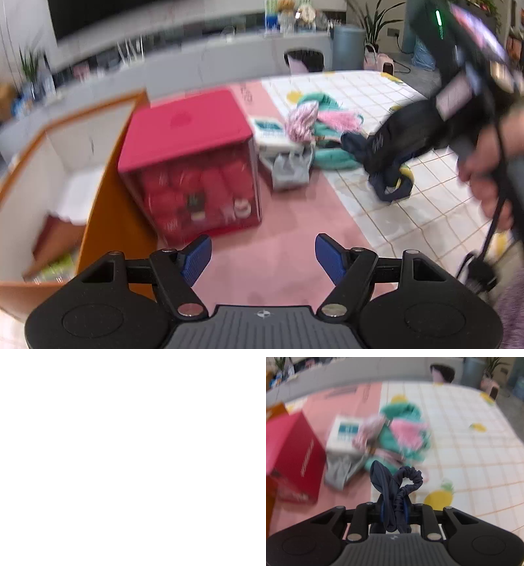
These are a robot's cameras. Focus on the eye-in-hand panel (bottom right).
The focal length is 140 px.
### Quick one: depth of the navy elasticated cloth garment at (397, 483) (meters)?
Its depth is about 0.134 m.

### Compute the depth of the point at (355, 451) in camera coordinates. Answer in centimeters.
Close to 22.2 cm.

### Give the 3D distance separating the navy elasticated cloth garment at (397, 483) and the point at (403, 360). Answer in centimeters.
About 156.4 cm.

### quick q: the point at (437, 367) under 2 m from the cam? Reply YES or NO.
YES

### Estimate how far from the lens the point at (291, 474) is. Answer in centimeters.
Roughly 14.6 cm from the viewpoint.

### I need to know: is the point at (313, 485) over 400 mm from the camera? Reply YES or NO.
NO

